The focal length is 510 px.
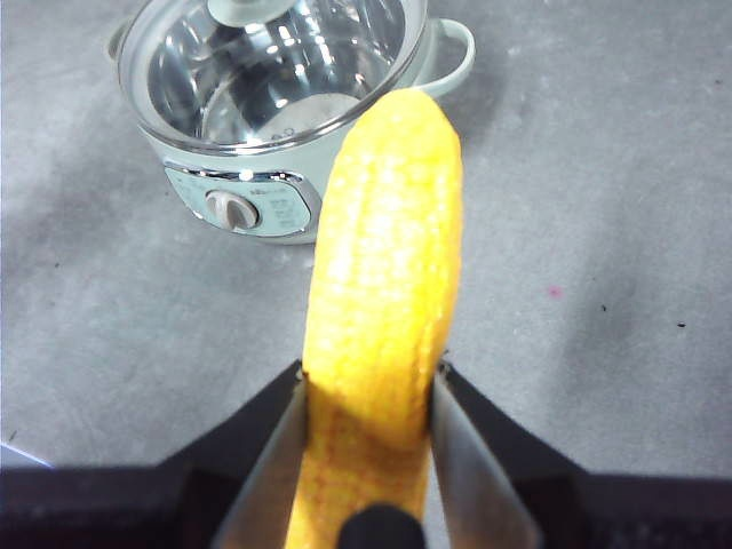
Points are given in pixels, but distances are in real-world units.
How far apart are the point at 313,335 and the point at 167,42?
1.351ft

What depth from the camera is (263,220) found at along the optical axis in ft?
1.29

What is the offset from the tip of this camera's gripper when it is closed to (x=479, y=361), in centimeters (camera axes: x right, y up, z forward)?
(7.9, -4.1, 25.5)

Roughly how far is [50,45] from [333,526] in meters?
0.75

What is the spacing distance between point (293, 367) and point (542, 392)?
0.29m

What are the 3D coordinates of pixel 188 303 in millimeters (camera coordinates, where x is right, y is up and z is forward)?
(-163, -27, 452)

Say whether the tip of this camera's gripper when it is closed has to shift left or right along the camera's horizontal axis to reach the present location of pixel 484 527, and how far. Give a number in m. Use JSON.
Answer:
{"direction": "right", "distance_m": 0.019}

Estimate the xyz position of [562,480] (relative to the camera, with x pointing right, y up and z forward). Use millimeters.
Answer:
(23, -26, 64)

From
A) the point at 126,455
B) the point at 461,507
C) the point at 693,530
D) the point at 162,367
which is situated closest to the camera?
the point at 693,530

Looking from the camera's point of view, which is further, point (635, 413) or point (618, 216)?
point (618, 216)

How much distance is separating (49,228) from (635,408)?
21.40 inches

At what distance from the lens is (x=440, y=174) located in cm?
11.4

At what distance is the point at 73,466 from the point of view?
403 mm

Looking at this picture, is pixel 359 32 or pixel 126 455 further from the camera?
pixel 359 32

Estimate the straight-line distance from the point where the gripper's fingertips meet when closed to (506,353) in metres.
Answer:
0.28

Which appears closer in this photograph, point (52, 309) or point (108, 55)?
point (108, 55)

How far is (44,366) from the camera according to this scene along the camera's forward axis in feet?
1.46

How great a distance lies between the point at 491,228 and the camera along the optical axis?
43.6 cm

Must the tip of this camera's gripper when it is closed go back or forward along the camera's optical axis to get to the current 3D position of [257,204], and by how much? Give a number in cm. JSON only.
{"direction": "forward", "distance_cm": 24.3}

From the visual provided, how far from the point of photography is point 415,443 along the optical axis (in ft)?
0.39

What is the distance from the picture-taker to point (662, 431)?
0.35 meters

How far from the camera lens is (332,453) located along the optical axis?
11.6 cm

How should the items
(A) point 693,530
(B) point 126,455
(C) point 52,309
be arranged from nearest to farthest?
(A) point 693,530 → (B) point 126,455 → (C) point 52,309

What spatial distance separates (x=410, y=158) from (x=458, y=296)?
1.022 ft

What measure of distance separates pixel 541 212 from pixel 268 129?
268 millimetres

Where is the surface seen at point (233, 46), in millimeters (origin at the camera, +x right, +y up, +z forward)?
(-128, 206, 469)

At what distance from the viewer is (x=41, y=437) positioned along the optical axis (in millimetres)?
417
